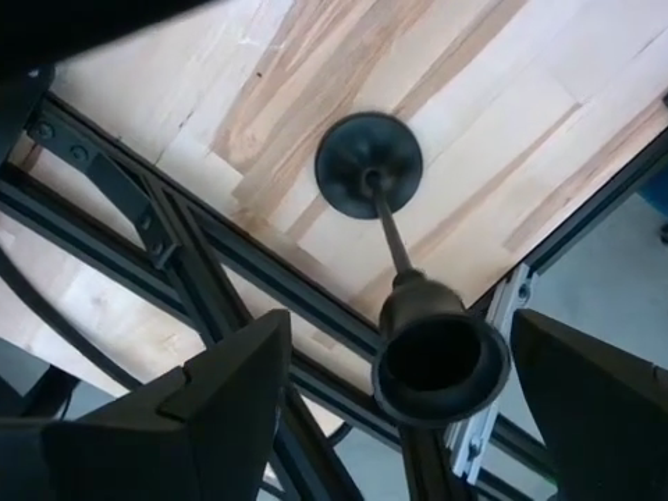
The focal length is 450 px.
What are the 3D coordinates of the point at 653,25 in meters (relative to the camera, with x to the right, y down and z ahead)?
(0.180, -0.127, 0.241)

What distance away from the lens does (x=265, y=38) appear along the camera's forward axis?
0.738 feet

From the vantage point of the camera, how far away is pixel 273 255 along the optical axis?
0.891 feet

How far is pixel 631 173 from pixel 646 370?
9.86 inches

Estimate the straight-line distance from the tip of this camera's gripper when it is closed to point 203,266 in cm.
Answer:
13.7

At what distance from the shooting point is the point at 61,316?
0.998ft

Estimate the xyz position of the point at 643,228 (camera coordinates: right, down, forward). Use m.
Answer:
(0.744, -0.052, 1.029)

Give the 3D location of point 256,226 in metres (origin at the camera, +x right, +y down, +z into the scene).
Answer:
(-0.044, -0.014, 0.264)

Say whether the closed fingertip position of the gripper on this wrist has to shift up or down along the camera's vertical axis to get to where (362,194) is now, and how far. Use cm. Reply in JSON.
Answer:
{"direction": "up", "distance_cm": 5.2}

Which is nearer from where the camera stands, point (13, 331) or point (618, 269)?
point (13, 331)

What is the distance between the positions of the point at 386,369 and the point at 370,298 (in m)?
0.186

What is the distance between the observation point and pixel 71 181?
26.0cm

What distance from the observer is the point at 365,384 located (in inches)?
11.84

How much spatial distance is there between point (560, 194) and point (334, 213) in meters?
0.140

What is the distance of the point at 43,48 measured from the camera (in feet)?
0.716

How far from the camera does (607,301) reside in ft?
3.596

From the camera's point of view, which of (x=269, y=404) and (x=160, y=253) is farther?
(x=160, y=253)

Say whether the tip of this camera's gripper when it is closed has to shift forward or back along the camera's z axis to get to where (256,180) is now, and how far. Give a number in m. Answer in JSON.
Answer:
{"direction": "forward", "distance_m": 0.141}

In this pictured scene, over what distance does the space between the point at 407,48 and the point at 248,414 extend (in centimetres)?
21.1

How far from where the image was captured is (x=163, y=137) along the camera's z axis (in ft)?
0.781

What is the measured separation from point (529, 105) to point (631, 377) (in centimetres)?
21.9

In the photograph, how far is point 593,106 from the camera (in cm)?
25.3

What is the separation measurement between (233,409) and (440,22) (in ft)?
0.739

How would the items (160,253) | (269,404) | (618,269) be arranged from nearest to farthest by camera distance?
(269,404)
(160,253)
(618,269)

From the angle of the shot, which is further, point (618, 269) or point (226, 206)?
point (618, 269)

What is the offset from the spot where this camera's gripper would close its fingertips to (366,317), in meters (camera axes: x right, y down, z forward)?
(0.004, 0.024, 0.182)

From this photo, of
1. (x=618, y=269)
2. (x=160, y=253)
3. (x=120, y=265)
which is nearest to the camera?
(x=160, y=253)
